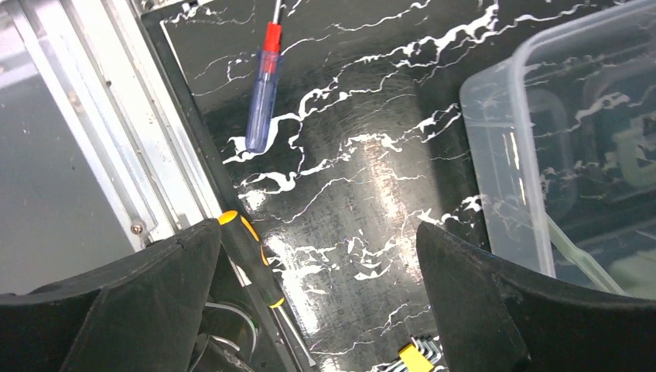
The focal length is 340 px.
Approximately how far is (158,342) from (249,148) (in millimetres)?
204

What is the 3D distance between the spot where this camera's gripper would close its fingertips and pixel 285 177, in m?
0.157

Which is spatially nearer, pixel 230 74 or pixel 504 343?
pixel 504 343

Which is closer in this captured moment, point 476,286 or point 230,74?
point 476,286

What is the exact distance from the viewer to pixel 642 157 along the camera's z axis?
1.047 feet

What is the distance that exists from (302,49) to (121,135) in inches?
6.77

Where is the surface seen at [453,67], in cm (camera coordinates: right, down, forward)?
(11.6, -10.8, 29.3)

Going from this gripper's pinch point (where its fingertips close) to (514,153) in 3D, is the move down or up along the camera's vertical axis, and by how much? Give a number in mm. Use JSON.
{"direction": "up", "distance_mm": 41}

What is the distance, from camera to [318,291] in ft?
1.060

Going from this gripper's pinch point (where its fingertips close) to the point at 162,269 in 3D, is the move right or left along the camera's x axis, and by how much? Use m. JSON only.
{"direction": "left", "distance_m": 0.045}

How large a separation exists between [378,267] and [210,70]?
23.4 cm

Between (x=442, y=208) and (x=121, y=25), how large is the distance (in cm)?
31.9

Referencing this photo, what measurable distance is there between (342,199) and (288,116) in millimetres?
88

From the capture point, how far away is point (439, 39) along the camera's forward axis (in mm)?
288

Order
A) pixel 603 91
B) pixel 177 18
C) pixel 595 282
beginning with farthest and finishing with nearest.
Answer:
1. pixel 603 91
2. pixel 177 18
3. pixel 595 282

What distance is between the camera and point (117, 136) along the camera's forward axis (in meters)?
0.286

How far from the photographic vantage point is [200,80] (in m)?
0.282

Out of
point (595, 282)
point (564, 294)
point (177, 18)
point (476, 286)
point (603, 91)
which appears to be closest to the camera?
point (564, 294)

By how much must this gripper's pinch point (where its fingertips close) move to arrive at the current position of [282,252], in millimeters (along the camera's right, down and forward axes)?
(-34, 41, 164)

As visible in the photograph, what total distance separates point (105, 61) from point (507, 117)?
0.311m

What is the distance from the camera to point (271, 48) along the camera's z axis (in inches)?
10.49

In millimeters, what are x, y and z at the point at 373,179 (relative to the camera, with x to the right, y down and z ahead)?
(47, -9, 306)

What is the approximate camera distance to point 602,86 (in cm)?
30.4

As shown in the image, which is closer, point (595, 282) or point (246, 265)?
point (595, 282)

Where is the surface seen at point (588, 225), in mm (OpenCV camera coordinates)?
(265, 36, 329)

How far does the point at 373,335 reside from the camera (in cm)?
33.6

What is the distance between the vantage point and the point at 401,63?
289 mm
